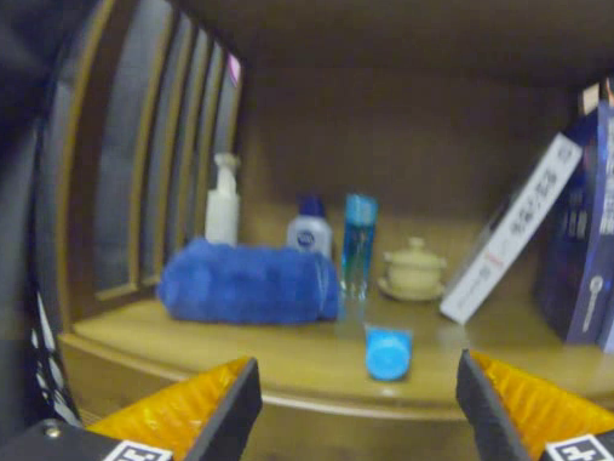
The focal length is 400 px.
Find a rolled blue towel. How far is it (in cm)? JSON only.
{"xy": [248, 283], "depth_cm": 33.9}
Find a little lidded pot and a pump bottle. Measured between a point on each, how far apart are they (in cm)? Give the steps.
Little lidded pot: pixel (413, 268), depth ~ 45.8 cm
Pump bottle: pixel (223, 201), depth ~ 48.5 cm
Gap in the image plane ~ 25.4 cm
Depth gap = 48.5 - 45.8 = 2.7 cm
Total distance = sqrt(gap in the image plane**2 + depth gap**2) = sqrt(25.4**2 + 2.7**2) = 25.5 cm
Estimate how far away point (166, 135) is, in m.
0.388
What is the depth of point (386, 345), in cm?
25.6
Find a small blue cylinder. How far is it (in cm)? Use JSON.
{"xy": [388, 353], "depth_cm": 25.3}
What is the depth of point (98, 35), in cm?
24.0
